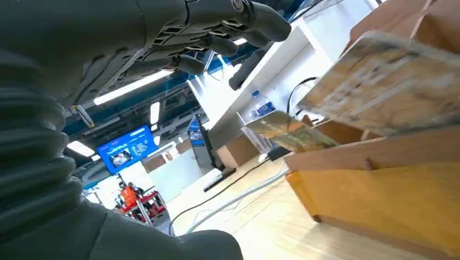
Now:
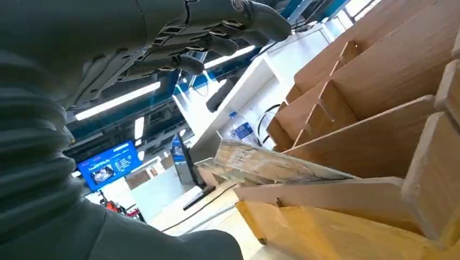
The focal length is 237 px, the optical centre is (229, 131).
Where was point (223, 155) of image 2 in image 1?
[326, 85]
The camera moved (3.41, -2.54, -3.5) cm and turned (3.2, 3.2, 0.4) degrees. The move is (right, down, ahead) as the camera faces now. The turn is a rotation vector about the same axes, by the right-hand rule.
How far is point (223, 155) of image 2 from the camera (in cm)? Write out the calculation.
Same point in image 1: (326, 85)
Lens distortion: small
Without the rotation = (326, 85) rotated by (-3.2, -3.2, -0.4) degrees = (310, 99)
Disparity in x = 310 − 223 = 87 px
Pixels from centre = 310 − 229 = 81 px
Depth = (focal length × move right − pixels from centre × move ahead) / disparity = (237 × 3.41 − 81 × (-3.5)) / 87 = (808.17 − (-283.5)) / 87 = 1091.67 / 87 = 12.5 cm
